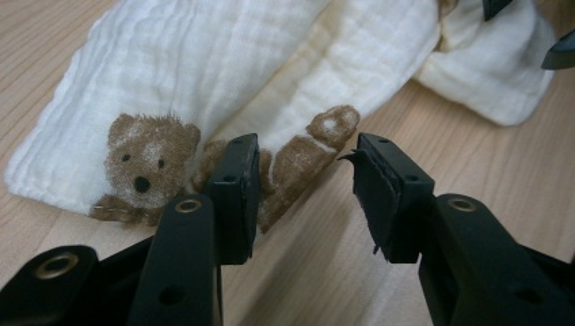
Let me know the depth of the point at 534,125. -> 5.3 in.
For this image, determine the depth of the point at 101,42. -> 4.5 in.
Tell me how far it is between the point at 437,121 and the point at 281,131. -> 2.9 in.
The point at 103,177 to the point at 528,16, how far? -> 6.7 in.
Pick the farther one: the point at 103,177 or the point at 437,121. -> The point at 437,121.
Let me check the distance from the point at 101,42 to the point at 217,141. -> 2.6 in.
